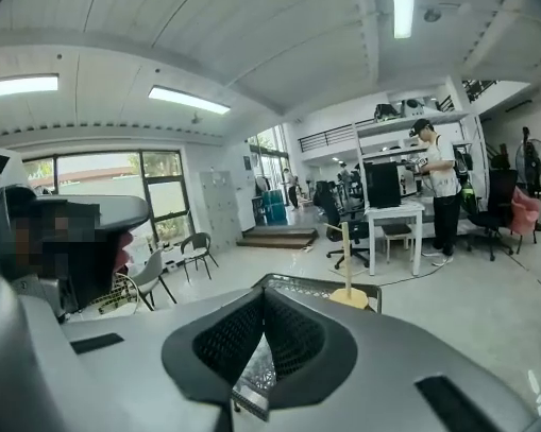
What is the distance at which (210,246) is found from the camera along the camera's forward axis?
10.429 ft

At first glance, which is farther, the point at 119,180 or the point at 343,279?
the point at 119,180

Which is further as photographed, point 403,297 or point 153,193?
point 153,193

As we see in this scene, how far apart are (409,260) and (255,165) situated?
499.7 centimetres

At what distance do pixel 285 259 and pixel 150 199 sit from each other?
2923 millimetres

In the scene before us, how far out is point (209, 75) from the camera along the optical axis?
1545 millimetres

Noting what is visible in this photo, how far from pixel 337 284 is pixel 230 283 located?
175.6cm

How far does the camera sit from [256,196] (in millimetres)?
4988

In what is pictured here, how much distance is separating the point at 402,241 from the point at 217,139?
459.6 centimetres

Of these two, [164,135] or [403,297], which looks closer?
[403,297]

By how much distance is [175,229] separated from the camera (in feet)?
10.739

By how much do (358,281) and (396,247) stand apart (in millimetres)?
1041

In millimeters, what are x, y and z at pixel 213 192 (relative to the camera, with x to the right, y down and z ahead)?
(-1227, -497, 3279)

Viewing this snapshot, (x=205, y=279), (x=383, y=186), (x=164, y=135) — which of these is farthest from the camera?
(x=164, y=135)

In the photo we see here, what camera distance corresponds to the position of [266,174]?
18.658ft

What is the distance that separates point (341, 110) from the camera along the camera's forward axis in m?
5.162

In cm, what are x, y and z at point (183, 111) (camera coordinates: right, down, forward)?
(-153.8, -183.5, 229.6)

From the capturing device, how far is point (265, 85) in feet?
7.013

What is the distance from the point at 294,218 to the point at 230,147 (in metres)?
2.772

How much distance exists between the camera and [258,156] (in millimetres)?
5513

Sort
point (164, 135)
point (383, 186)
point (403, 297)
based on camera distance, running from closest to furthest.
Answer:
point (403, 297)
point (383, 186)
point (164, 135)

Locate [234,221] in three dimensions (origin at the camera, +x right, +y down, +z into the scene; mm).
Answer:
(-854, 128, 3725)

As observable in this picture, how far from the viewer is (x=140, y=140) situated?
2397 mm
